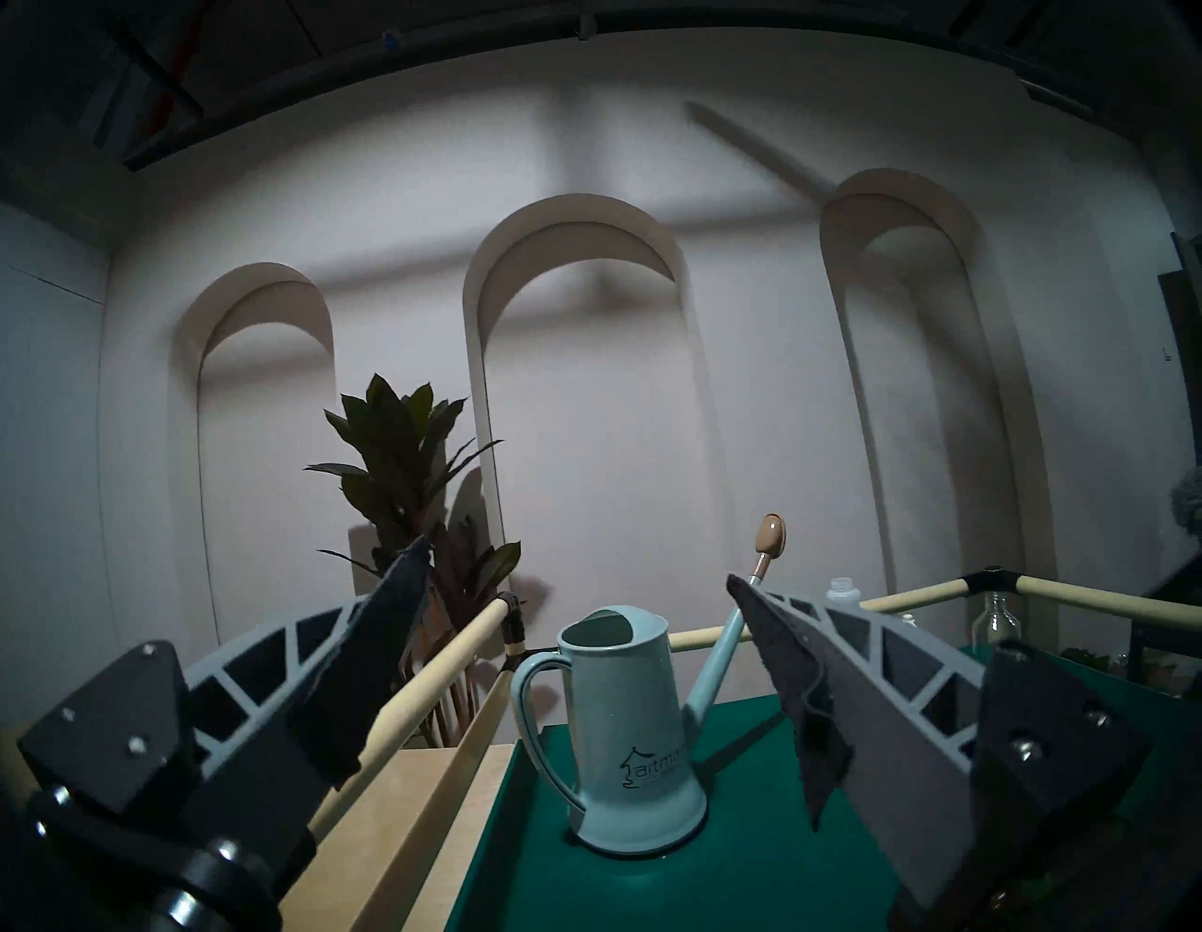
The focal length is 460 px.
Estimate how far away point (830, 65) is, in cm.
164.3
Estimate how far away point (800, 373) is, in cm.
153.0
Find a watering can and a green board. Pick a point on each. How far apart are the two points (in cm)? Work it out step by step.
Watering can: at (636, 801), depth ≈ 38.8 cm
Green board: at (753, 868), depth ≈ 33.6 cm
Gap in the image plane ≈ 10.7 cm
Depth gap = 38.8 - 33.6 = 5.2 cm
Total distance = √(gap in the image plane² + depth gap²) = √(10.7² + 5.2²) = 11.9 cm
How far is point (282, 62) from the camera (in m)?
2.61
